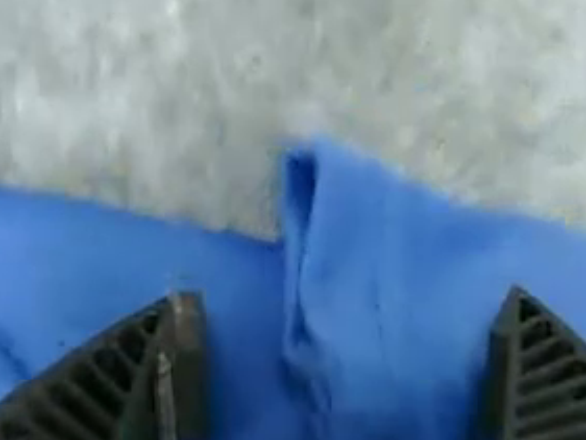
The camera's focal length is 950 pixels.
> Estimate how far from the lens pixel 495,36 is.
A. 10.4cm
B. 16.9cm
B
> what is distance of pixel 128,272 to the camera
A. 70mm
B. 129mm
B
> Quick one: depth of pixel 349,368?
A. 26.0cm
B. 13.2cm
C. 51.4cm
B
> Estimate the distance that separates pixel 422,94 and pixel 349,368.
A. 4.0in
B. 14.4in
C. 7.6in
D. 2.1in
D
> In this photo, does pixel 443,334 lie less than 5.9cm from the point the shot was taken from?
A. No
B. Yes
A
